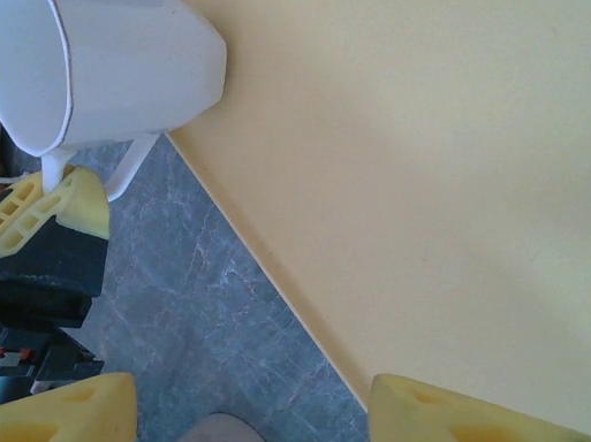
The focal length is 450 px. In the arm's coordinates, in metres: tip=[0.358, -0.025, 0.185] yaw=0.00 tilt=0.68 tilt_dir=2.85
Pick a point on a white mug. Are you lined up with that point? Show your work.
White mug: pixel (92, 61)
Going straight down, the gripper lands at: (462, 225)
Gap right in the image ≈ -0.124 m
Gap up in the image ≈ 0.075 m
Image right, in the arm's axes = (cos(yaw), sin(yaw)) = (cos(0.00), sin(0.00)) = (1.000, 0.000)
Image up, in the arm's axes = (-sin(yaw), cos(yaw)) = (0.000, 1.000)
Move = gap right × image right + gap up × image up = -0.124 × (1.000, 0.000) + 0.075 × (0.000, 1.000) = (-0.124, 0.075) m
New position = tip + move = (0.358, -0.025) + (-0.124, 0.075) = (0.234, 0.050) m
Length of the move = √((-0.124)² + 0.075²) = 0.145 m
Lined up (within 0.02 m)? 0.145 ≥ 0.02, so no
